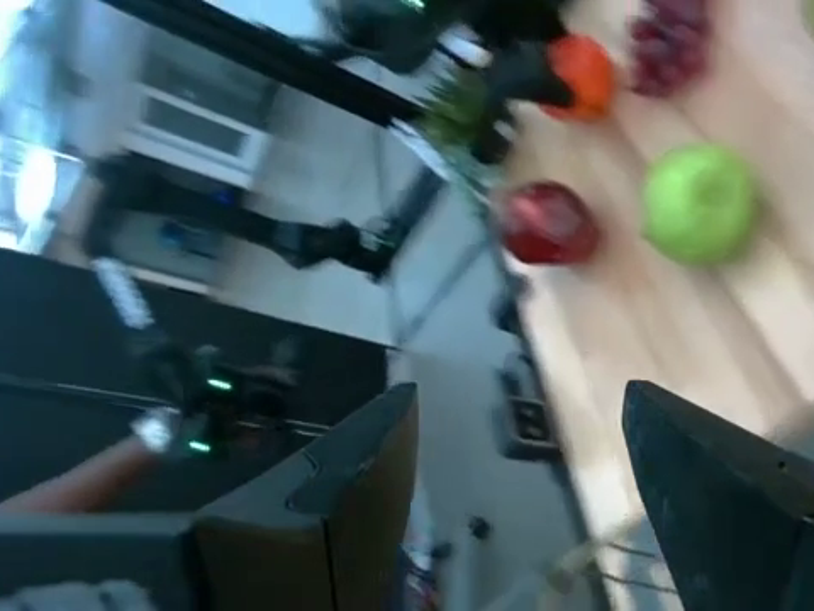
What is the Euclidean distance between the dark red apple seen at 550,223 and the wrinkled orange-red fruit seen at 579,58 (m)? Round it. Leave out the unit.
0.16
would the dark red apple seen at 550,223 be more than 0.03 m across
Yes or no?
yes
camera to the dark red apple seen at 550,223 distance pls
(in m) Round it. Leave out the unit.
0.45
